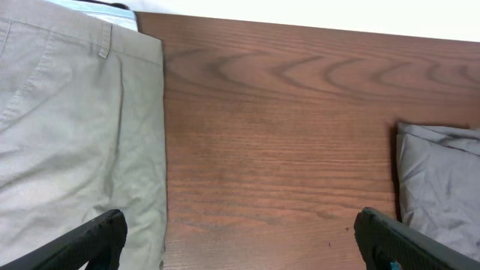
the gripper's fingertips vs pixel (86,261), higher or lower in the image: Higher.
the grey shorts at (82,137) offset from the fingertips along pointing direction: 194 millimeters.
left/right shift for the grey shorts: 196 millimeters to the left.
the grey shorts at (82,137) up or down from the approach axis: Down.
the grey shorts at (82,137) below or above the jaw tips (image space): Above.
